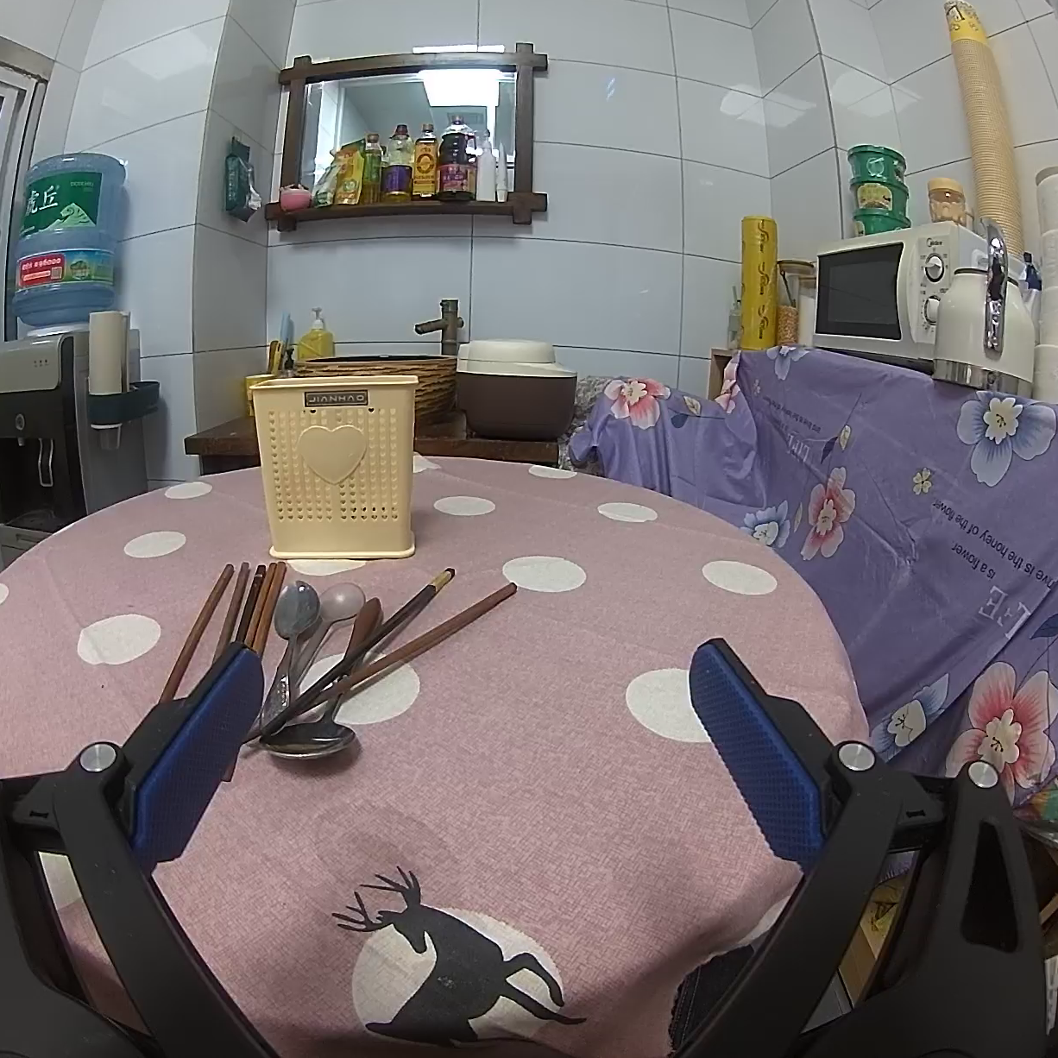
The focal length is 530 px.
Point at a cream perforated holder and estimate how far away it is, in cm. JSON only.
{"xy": [333, 437], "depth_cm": 42.7}
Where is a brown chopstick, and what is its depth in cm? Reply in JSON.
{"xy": [223, 581], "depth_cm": 39.6}
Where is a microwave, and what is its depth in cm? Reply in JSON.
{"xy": [879, 288], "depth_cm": 72.8}
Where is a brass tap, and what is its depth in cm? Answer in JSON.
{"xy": [448, 324], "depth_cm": 130.3}
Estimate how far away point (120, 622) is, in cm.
32.5
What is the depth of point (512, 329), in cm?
138.9
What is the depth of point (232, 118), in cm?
98.2
